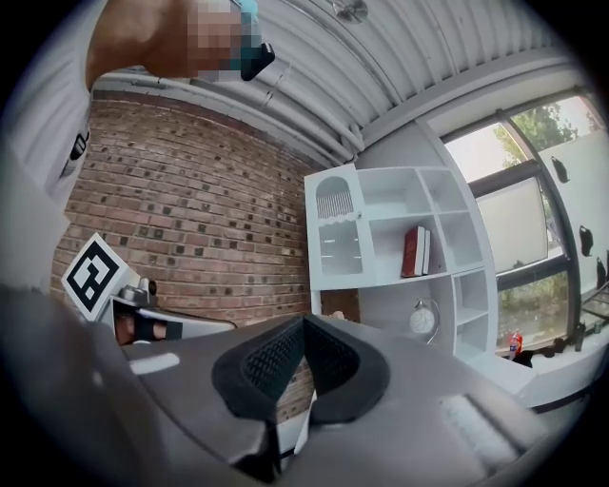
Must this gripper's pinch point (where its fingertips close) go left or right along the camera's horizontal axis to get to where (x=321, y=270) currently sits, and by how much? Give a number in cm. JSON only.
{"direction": "right", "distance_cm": 8.4}

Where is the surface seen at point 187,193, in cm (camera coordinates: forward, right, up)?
(61.1, -61.1, 25.5)

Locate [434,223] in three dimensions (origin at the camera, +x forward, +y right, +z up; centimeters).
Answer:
(61.2, 69.4, 10.2)

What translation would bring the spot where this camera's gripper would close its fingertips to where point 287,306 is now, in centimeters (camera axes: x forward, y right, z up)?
(72.1, -9.5, -34.1)

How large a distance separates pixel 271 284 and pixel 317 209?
496 mm

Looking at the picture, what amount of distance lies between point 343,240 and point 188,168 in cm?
93.4

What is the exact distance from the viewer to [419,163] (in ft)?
3.283

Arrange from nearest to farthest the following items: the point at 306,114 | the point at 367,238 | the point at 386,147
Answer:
the point at 367,238, the point at 306,114, the point at 386,147

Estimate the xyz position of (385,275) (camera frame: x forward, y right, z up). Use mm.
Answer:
(825, 512, -210)

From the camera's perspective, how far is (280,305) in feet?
2.612

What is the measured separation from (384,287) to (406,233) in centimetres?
57.5

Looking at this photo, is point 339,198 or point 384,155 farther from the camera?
point 384,155

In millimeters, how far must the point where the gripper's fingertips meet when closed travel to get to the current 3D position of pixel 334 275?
568

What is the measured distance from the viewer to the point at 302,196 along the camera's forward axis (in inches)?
45.54

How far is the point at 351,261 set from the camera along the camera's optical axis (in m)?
0.641

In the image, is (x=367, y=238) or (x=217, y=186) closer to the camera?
(x=367, y=238)

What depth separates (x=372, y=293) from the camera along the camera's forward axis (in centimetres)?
122.4

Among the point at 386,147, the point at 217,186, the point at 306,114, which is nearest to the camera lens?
the point at 217,186

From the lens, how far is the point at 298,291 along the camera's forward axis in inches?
35.57

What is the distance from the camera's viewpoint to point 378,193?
0.958m

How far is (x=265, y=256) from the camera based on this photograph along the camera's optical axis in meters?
0.819

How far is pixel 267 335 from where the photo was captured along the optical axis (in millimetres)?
76

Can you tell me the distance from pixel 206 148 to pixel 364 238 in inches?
42.52

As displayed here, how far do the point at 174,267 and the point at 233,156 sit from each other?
779 millimetres

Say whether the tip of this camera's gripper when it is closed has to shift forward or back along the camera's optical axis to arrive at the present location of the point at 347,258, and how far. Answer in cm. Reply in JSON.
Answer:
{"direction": "forward", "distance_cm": 54.3}

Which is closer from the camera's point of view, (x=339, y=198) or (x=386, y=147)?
(x=339, y=198)

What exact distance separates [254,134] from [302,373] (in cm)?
184.1
